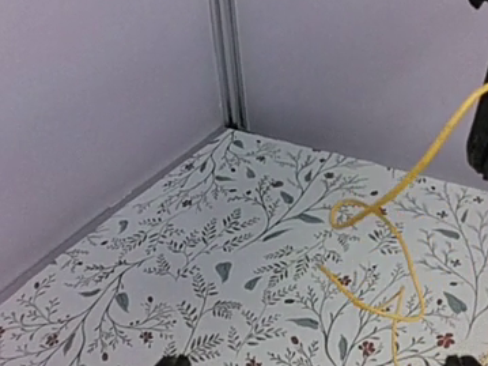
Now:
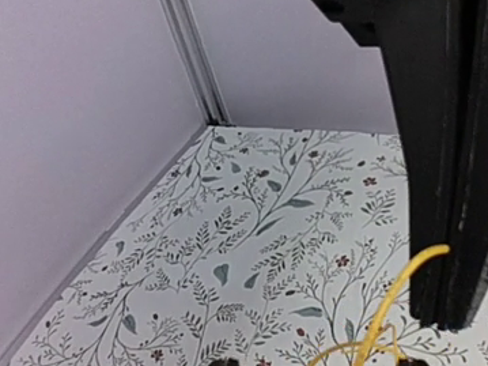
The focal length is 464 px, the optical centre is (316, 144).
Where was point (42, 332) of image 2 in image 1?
[30, 292]
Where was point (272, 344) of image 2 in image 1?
[265, 347]
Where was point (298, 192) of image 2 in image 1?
[309, 208]
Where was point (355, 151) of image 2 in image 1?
[370, 181]
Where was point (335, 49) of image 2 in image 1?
[368, 80]
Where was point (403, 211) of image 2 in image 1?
[407, 246]
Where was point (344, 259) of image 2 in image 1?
[346, 279]
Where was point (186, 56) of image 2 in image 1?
[221, 56]
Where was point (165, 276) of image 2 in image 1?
[165, 263]
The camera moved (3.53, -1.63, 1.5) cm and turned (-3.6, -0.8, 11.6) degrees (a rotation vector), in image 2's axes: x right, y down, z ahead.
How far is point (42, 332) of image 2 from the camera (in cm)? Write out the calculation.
In image 1: (30, 292)
Lens distortion: too large to triangulate
Depth ≈ 45.4 cm
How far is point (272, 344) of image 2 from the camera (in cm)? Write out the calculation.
In image 1: (265, 347)
Lens distortion: too large to triangulate
Depth ≈ 40.2 cm
